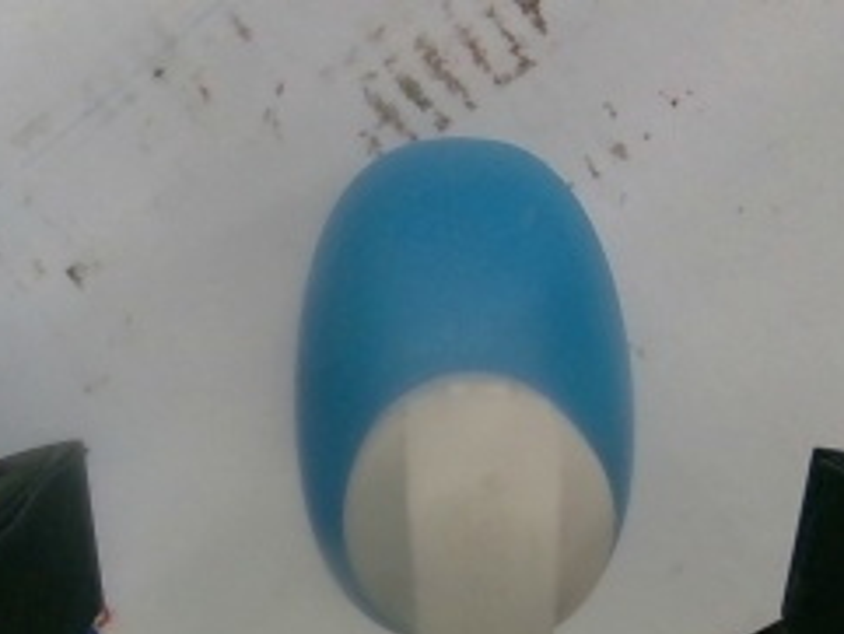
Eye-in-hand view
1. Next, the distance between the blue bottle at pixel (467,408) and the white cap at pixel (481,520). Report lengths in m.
0.014 m.
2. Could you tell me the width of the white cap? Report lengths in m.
0.031 m.
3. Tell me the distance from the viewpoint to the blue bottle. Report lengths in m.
0.089 m.
